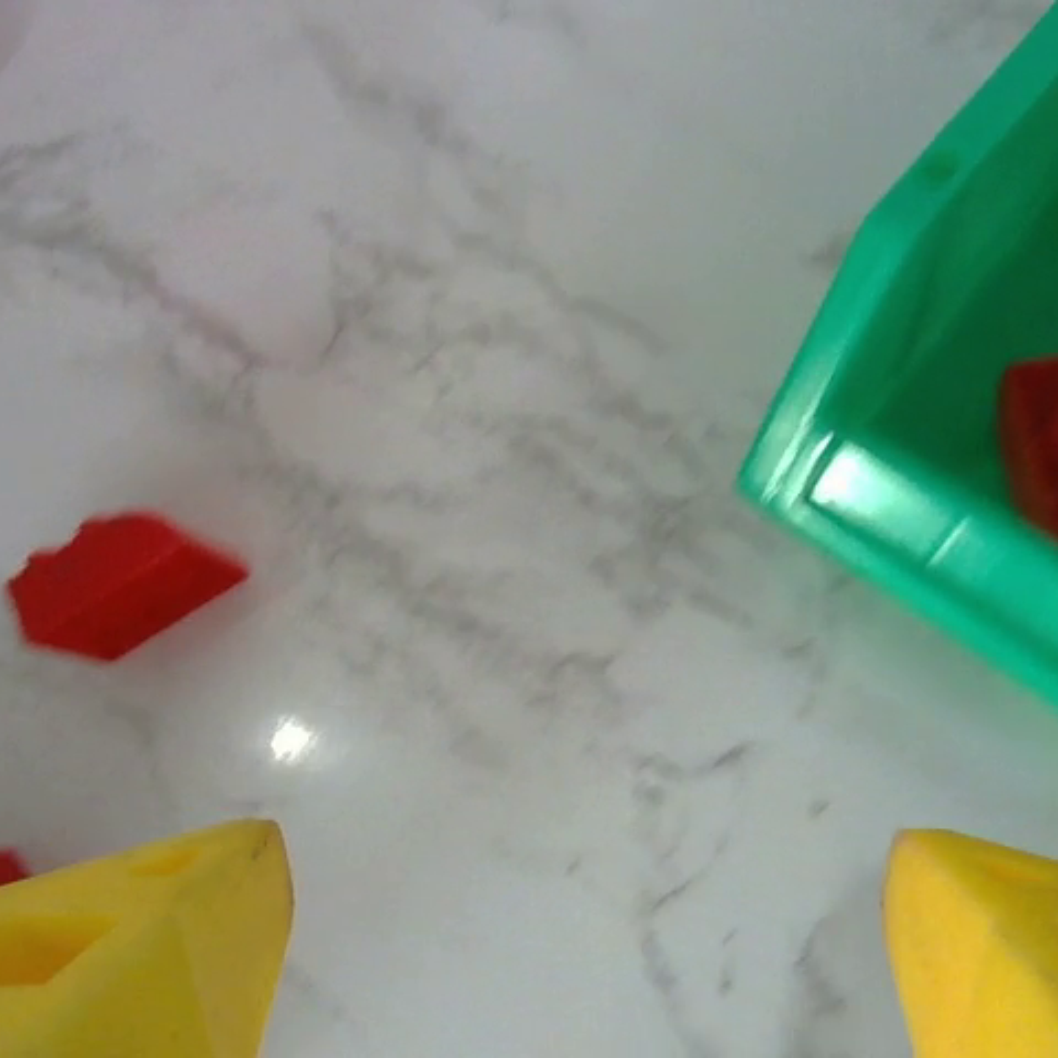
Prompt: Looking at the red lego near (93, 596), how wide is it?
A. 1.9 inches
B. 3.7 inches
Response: A.

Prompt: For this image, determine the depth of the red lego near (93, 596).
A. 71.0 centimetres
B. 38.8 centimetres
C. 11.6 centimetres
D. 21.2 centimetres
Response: D.

